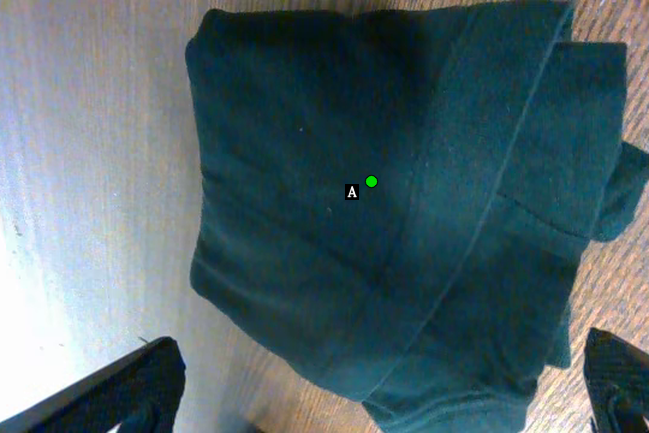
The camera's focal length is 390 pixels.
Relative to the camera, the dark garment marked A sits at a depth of 140 millimetres.
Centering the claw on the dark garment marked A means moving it 1 millimetre right and 24 millimetres up.
